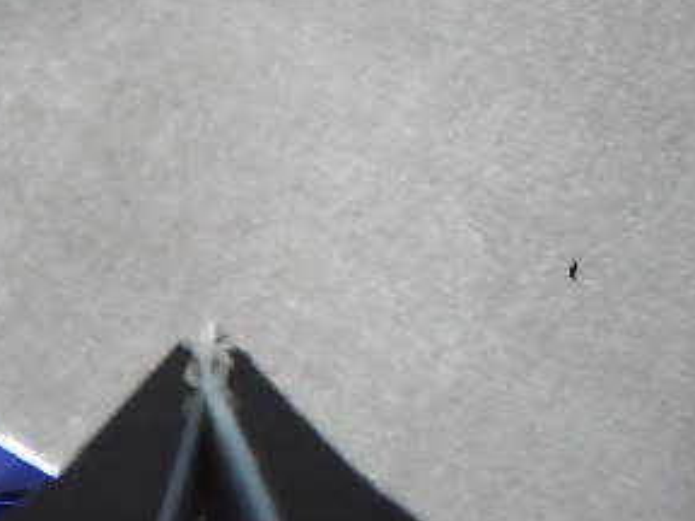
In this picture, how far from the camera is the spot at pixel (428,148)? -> 0.363 metres
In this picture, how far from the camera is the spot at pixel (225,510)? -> 0.112 metres
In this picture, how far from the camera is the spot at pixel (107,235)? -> 0.367 metres
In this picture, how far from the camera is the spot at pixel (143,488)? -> 0.093 metres
